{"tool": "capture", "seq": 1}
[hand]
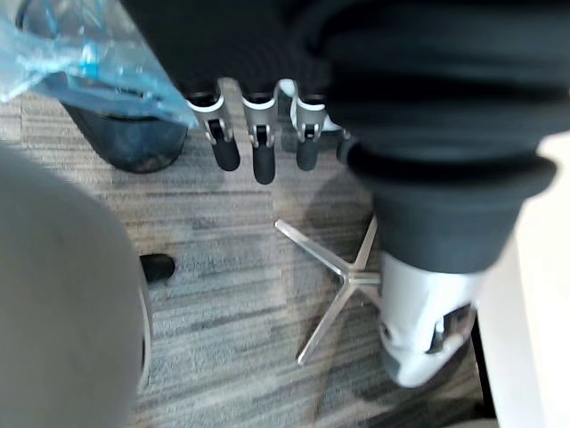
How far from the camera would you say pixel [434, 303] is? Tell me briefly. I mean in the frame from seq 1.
Pixel [434, 303] sits about 0.065m away.

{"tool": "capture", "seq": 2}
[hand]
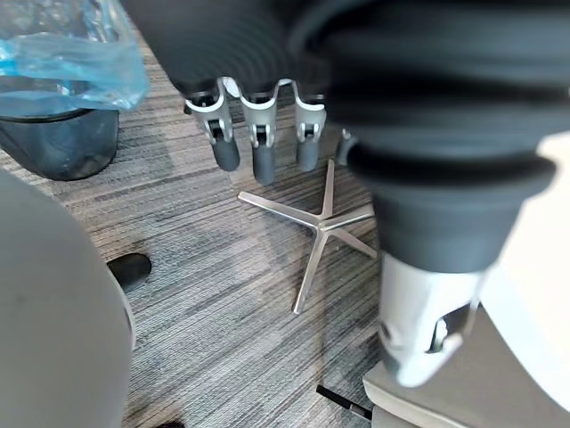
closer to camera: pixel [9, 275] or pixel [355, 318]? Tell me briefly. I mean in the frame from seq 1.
Closer: pixel [9, 275]

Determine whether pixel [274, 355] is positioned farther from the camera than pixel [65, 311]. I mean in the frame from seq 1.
Yes

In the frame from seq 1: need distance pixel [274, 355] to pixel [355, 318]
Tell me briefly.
About 0.230m, straight-line.

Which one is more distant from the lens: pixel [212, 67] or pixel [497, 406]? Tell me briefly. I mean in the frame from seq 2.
Farther: pixel [497, 406]

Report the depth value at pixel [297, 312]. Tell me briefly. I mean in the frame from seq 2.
0.669m from the camera.

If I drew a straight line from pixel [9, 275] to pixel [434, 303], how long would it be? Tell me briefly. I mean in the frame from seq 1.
It's about 0.177m.

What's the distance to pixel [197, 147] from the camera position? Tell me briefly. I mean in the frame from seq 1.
0.605m, roughly.

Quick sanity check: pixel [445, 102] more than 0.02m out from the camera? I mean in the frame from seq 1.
Yes

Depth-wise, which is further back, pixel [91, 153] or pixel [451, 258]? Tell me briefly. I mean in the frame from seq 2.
The more distant is pixel [91, 153].

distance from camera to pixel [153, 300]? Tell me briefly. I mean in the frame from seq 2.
The depth is 0.528m.

